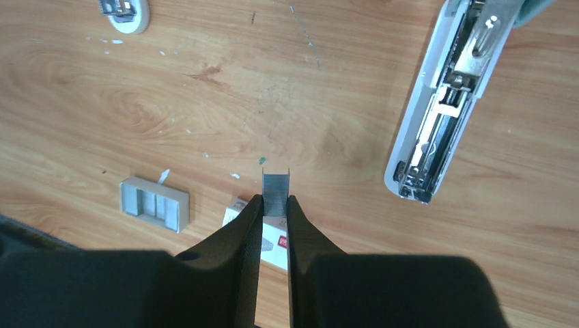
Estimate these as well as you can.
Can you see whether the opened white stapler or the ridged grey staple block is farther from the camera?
Ranking the opened white stapler and the ridged grey staple block by depth, the farther comes out as the ridged grey staple block.
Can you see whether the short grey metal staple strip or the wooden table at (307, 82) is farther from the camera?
Ranking the short grey metal staple strip and the wooden table by depth, the farther comes out as the wooden table.
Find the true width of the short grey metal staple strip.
Measured across, the short grey metal staple strip comes to 12mm.
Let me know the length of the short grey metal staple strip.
The span of the short grey metal staple strip along its longest direction is 20mm.
